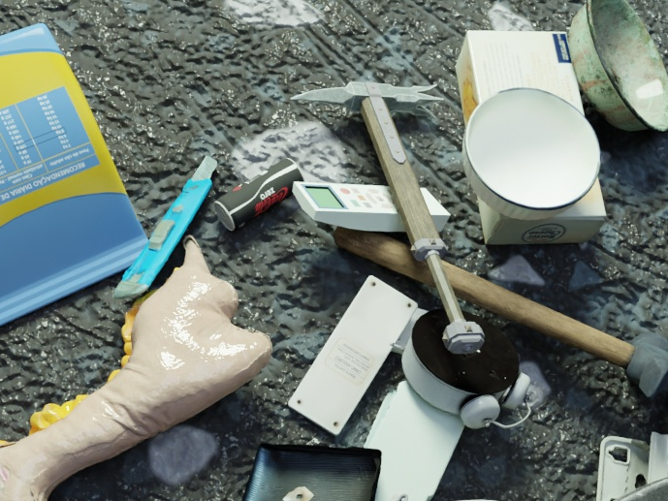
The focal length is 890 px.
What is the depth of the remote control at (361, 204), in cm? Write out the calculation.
Edges: (298, 204), (448, 212)
True span parallel to the image plane ~ 13.4 cm
Span in pixels = sqrt((448 - 298)**2 + (212 - 204)**2) = 150 px
Depth = focal length * true span / span in pixels = 890 * 13.4 / 150 = 79.5 cm
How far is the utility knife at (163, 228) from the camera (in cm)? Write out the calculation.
Edges: (216, 160), (124, 298)
True span parallel to the image plane ~ 14.3 cm
Span in pixels = sqrt((216 - 124)**2 + (298 - 160)**2) = 166 px
Depth = focal length * true span / span in pixels = 890 * 14.3 / 166 = 76.7 cm
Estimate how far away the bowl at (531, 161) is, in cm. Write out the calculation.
Edges: (462, 154), (600, 154)
True span parallel to the image plane ~ 12.0 cm
Span in pixels = 600 - 462 = 138 px
Depth = focal length * true span / span in pixels = 890 * 12.0 / 138 = 77.4 cm
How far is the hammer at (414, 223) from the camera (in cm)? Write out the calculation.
Edges: (324, 87), (483, 348)
True span parallel to the image plane ~ 26.1 cm
Span in pixels = sqrt((483 - 324)**2 + (348 - 87)**2) = 306 px
Depth = focal length * true span / span in pixels = 890 * 26.1 / 306 = 75.9 cm
